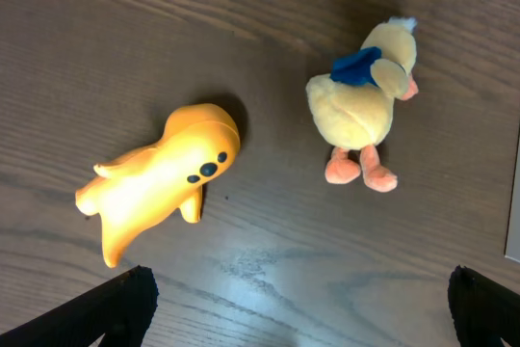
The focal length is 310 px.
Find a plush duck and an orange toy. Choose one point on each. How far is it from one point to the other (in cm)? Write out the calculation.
Plush duck: at (352, 93), depth ~ 24.3 cm
Orange toy: at (149, 182), depth ~ 23.8 cm
Gap across the image ~ 17.1 cm
Depth gap = 24.3 - 23.8 = 0.5 cm
Total distance = sqrt(gap across the image**2 + depth gap**2) = sqrt(17.1**2 + 0.5**2) = 17.1 cm
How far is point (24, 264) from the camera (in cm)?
30.1
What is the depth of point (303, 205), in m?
0.303
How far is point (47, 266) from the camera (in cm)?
30.1
